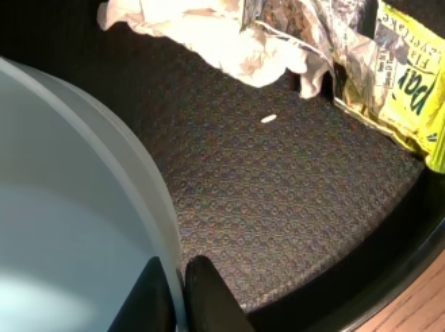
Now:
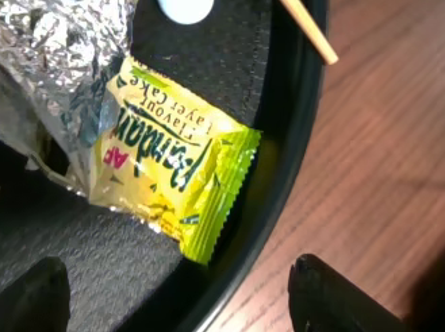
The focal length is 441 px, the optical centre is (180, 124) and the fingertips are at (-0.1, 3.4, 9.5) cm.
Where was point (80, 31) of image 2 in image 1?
out of view
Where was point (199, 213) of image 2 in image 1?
[437, 132]
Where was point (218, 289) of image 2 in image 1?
out of view
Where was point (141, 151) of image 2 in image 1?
[388, 79]
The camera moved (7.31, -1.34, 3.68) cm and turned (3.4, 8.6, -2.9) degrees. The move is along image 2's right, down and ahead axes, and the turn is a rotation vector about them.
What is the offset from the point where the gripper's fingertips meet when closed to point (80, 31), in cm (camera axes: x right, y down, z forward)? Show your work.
In image 1: out of view, so can't triangulate
Estimated depth: about 13.3 cm
Right of the camera = (x - centre x) * depth / focal length = (80 - 180) * 13.3 / 441 = -3.0 cm
Down from the camera = (y - centre y) * depth / focal length = (31 - 124) * 13.3 / 441 = -2.8 cm
Offset = (right, down, depth) - fingertips = (-3.0, -2.8, 13.3) - (-0.1, 3.4, 9.5) = (-2.9, -6.2, 3.8) cm
Between the fingers? no
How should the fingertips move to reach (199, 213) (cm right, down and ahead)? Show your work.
In image 1: (437, 132)
Lens distortion: small
With the camera's turn undone = (437, 132) rotated by (-3.4, -8.6, 2.9) degrees = (354, 167)
Disparity in x = 354 - 199 = 155 px
Pixels from centre = 354 - 180 = 174 px
Depth = (focal length * move right - pixels from centre * move ahead) / disparity = (441 * 7.31 - 174 * 3.68) / 155 = (3223.71 - 640.32) / 155 = 2583.39 / 155 = 16.7 cm
Right of the camera = (x - centre x) * depth / focal length = (199 - 180) * 16.7 / 441 = 0.7 cm
Down from the camera = (y - centre y) * depth / focal length = (213 - 124) * 16.7 / 441 = 3.4 cm
Offset = (right, down, depth) - fingertips = (0.7, 3.4, 16.7) - (-0.1, 3.4, 9.5) = (0.8, 0.0, 7.2) cm
Between the fingers? no
